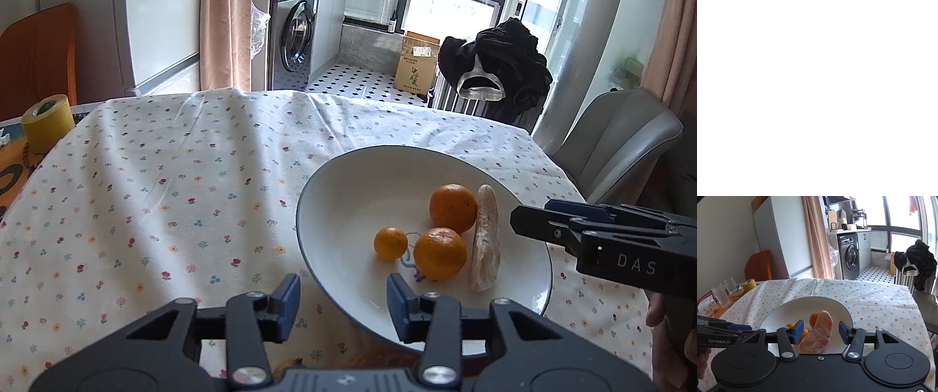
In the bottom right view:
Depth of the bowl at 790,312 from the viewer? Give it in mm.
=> ~290 millimeters
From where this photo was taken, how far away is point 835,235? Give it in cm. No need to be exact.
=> ~139 centimeters
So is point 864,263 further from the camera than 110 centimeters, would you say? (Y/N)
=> Y
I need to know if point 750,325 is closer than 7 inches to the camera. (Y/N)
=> N
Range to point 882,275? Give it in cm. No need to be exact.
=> ~202 centimeters
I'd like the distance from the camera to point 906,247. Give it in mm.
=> ~1784 millimeters
